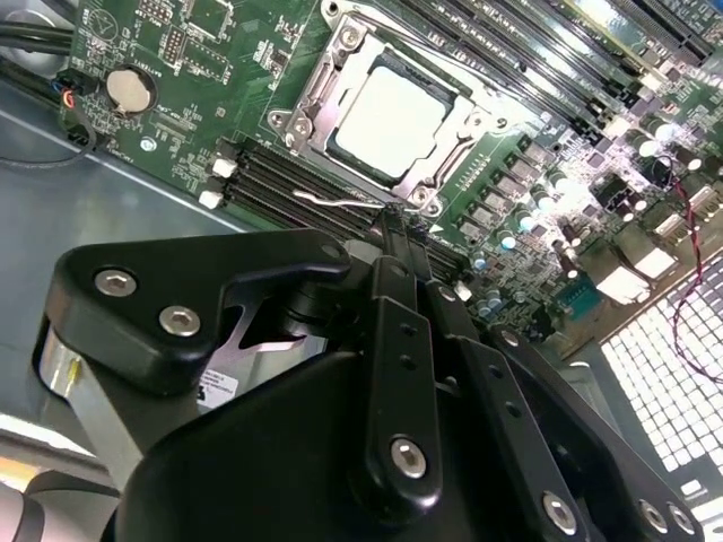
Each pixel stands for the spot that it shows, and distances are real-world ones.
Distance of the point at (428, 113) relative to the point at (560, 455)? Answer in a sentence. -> The distance separating the point at (560, 455) and the point at (428, 113) is roughly 16.0 centimeters.
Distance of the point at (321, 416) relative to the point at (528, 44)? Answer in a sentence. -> The distance separating the point at (528, 44) and the point at (321, 416) is roughly 19.0 centimeters.
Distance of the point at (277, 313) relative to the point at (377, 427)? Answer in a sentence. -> The distance separating the point at (377, 427) and the point at (277, 313) is roughly 5.1 centimeters.
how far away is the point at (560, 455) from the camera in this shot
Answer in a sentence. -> The camera's distance to the point at (560, 455) comes out to 9.2 centimeters.
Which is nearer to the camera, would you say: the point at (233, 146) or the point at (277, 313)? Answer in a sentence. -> Of the point at (233, 146) and the point at (277, 313), the camera is closer to the point at (277, 313).
